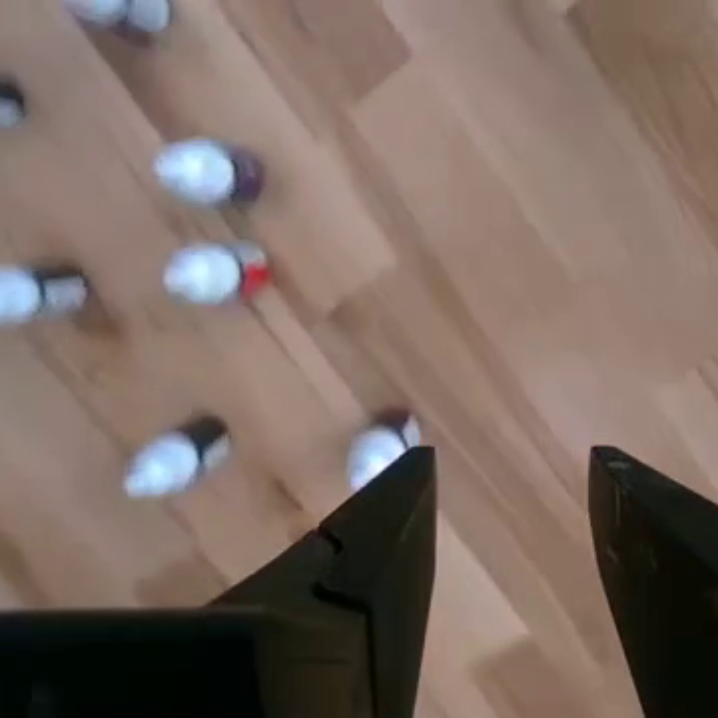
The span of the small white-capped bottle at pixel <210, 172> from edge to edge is 19 mm.
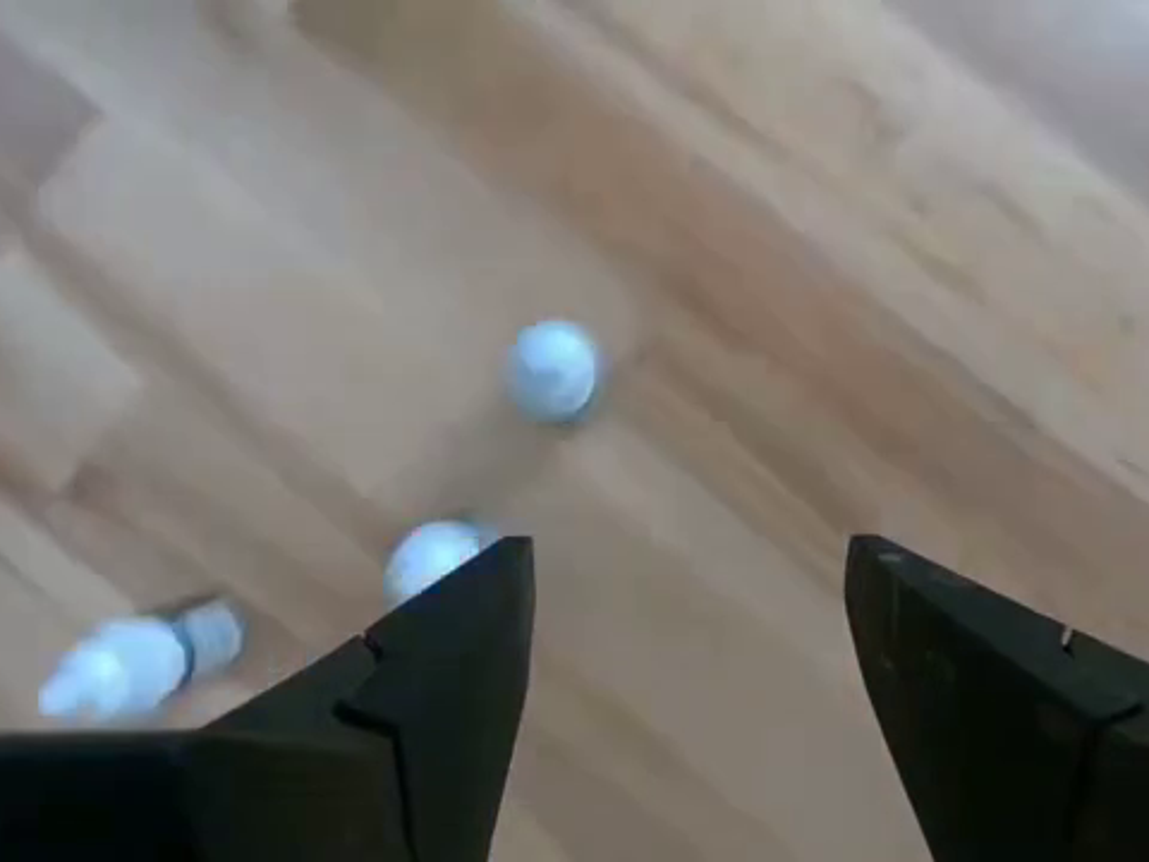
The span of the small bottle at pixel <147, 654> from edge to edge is 18 mm.
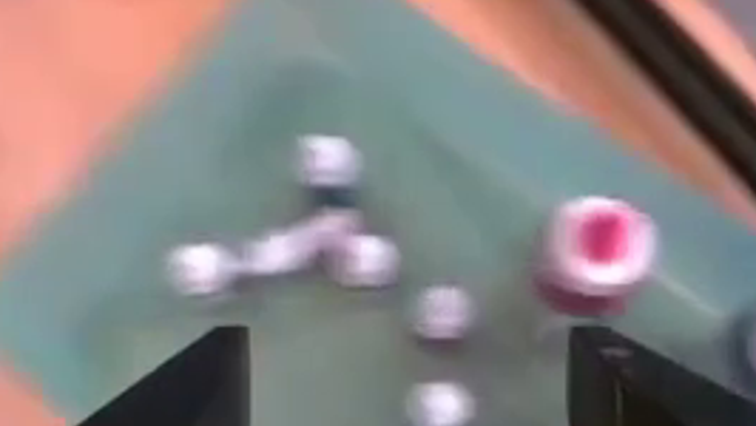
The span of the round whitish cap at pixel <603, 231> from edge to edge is 30 mm.
